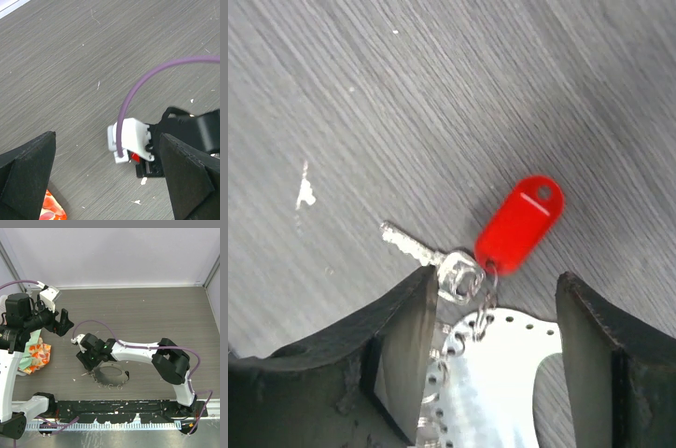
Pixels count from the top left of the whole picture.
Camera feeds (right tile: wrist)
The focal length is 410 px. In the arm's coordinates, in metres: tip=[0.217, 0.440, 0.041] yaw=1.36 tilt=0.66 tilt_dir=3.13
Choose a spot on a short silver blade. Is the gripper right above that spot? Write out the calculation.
Short silver blade: pixel (412, 248)
Spot straight below the gripper: (504, 258)
Error right in the picture: about -0.043 m
Error up in the picture: about 0.002 m
Picture right, in the arm's axes = (cos(yaw), sin(yaw)) = (cos(1.36), sin(1.36)) = (0.209, 0.978)
Picture up, in the arm's axes = (-sin(yaw), cos(yaw)) = (-0.978, 0.209)
Move = error right * picture right + error up * picture up = -0.043 * (0.209, 0.978) + 0.002 * (-0.978, 0.209) = (-0.011, -0.042) m
Goal = tip + move = (0.217, 0.440) + (-0.011, -0.042) = (0.206, 0.398) m
Length of the move = sqrt((-0.011)^2 + (-0.042)^2) = 0.043 m
Lined up (within 0.02 m)? 0.043 >= 0.02, so no
